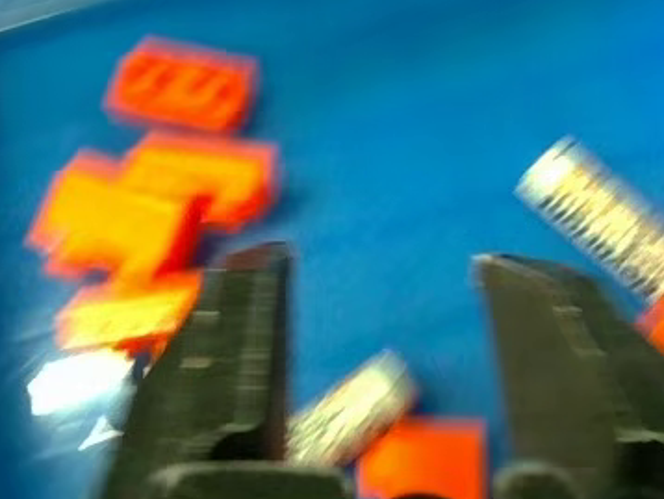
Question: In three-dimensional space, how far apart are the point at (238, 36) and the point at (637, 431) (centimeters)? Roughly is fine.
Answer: 15 centimeters

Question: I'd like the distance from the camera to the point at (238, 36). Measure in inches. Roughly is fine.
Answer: 8 inches

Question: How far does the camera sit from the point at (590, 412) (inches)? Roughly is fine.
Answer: 3 inches

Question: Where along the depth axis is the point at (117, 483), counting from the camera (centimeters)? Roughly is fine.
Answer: 7 centimeters

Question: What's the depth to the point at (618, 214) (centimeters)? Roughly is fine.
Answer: 16 centimeters

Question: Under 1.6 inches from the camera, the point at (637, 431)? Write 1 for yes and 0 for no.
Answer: 0

